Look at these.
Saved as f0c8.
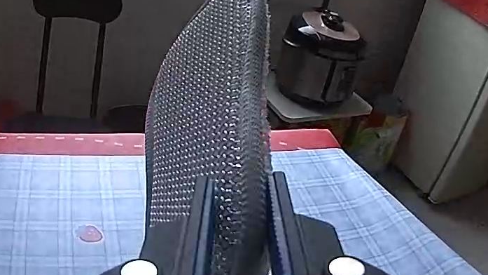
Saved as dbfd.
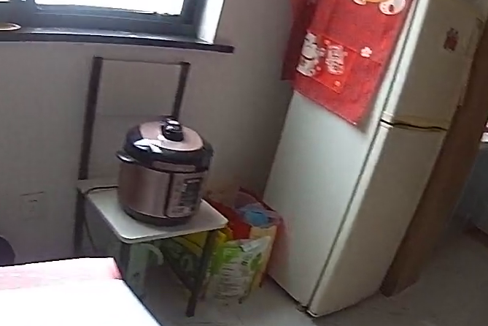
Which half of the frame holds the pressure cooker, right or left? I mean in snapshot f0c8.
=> Right
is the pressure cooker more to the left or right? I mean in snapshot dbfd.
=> Left
